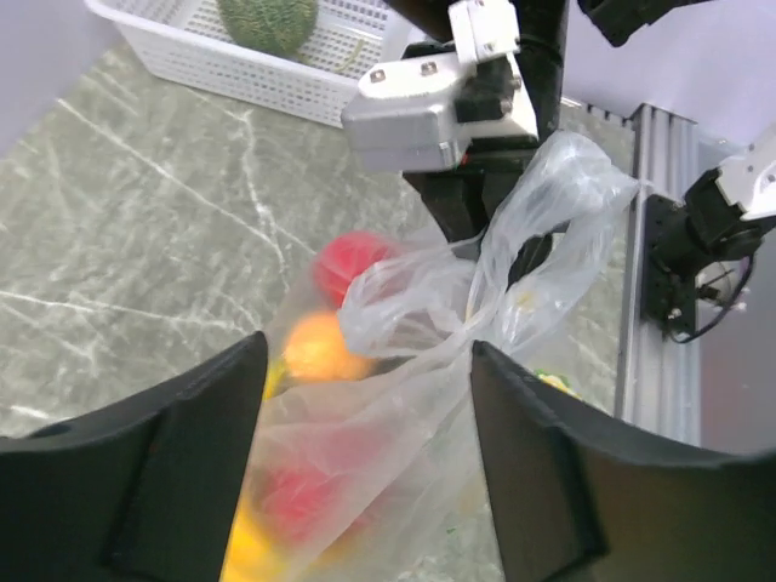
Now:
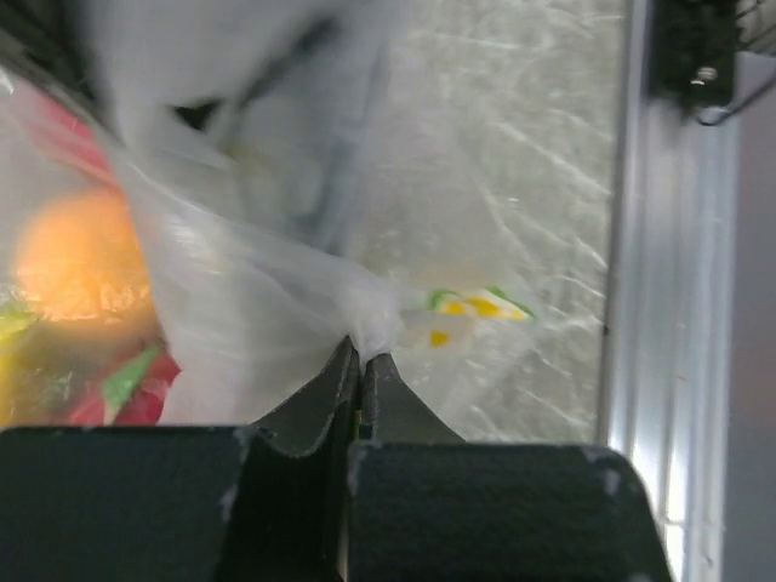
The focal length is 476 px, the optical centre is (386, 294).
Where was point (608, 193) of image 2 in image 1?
[614, 373]
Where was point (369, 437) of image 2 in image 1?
on the gripper
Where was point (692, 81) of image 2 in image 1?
[669, 316]
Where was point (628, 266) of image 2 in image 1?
[627, 422]
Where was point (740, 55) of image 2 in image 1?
[697, 303]
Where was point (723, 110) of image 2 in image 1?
[688, 336]
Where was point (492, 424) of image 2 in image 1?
hidden
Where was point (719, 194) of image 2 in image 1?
[688, 388]
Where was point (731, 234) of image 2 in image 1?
[698, 416]
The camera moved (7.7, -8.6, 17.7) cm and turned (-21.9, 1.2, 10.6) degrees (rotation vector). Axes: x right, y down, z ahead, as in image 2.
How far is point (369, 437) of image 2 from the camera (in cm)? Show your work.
Same point in image 1: it moves with the camera, so can't triangulate
Depth ≈ 7.8 cm
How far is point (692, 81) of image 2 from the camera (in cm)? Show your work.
Same point in image 1: (669, 316)
Lens distortion: small
With the camera's turn undone = (669, 316) rotated by (21.9, -1.2, -10.6) degrees = (659, 72)
Disparity in x = 659 - 692 = -33 px
Pixels from centre = 659 - 386 = 273 px
Depth = (focal length * move right - pixels from centre * move ahead) / disparity = (476 * 7.7 - 273 * 17.7) / (-33) = (3665.2 - 4832.1) / (-33) = -1166.9 / (-33) = 35.4 cm
